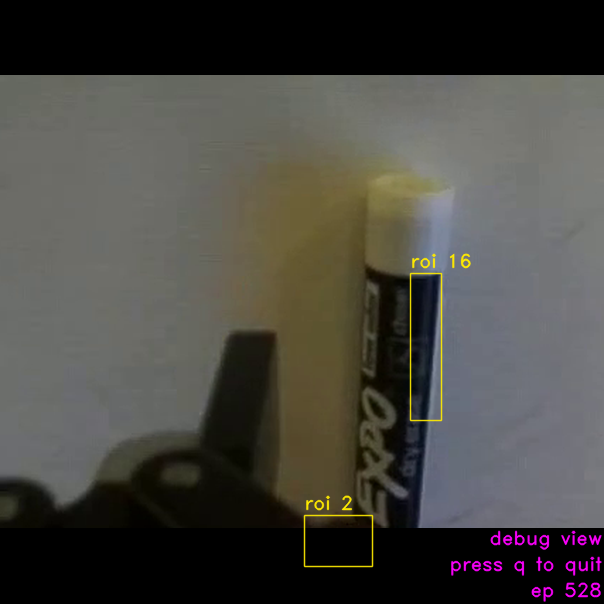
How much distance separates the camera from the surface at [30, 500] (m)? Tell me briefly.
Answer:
0.113 m, roughly.
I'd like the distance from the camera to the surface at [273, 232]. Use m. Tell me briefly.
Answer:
It's roughly 0.232 m from the lens.
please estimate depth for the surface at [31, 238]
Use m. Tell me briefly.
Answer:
Maybe 0.228 m.
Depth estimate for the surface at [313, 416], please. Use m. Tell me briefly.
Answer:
The camera is 0.250 m from the surface at [313, 416].
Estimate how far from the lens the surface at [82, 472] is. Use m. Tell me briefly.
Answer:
Close to 0.249 m.
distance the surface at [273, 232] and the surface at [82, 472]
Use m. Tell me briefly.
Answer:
About 0.073 m apart.
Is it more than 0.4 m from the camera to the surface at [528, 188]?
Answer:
nope
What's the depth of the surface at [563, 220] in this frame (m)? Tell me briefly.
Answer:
It's roughly 0.237 m from the lens.
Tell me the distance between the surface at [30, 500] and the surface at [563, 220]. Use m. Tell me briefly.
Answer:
My estimate is 0.158 m.
